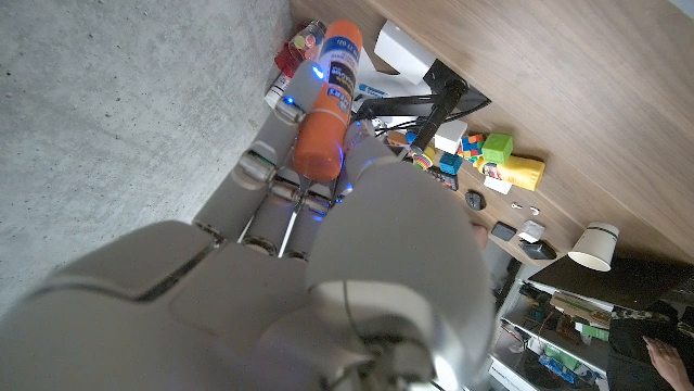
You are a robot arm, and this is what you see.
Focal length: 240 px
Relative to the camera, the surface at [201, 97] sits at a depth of 63.5 centimetres.
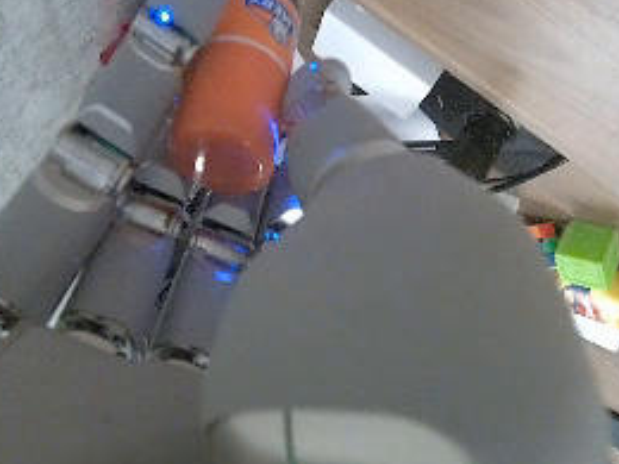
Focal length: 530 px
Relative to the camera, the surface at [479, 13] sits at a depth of 46.0 centimetres.
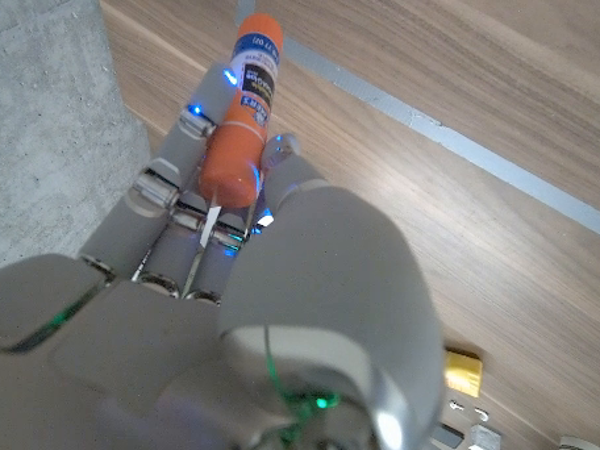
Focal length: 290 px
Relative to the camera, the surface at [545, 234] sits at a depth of 34.5 centimetres.
